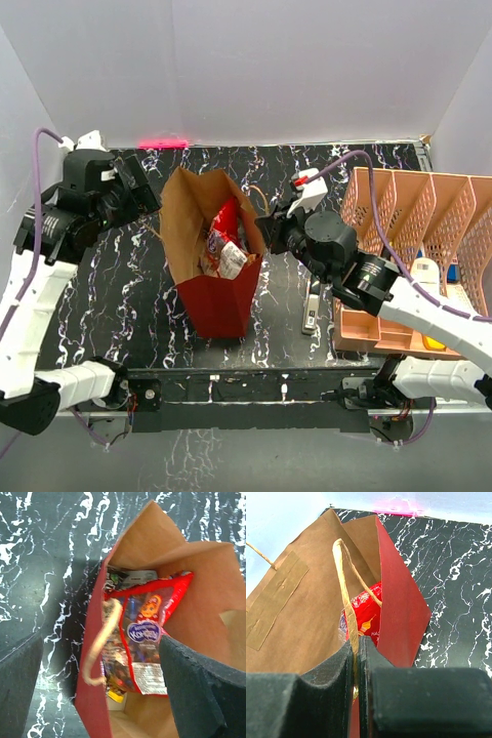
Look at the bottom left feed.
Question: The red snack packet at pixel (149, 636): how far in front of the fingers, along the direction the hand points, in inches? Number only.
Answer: 4.1

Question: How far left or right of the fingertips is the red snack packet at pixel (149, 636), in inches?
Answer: right by 2.8

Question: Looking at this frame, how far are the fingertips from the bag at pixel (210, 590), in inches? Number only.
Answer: 8.7

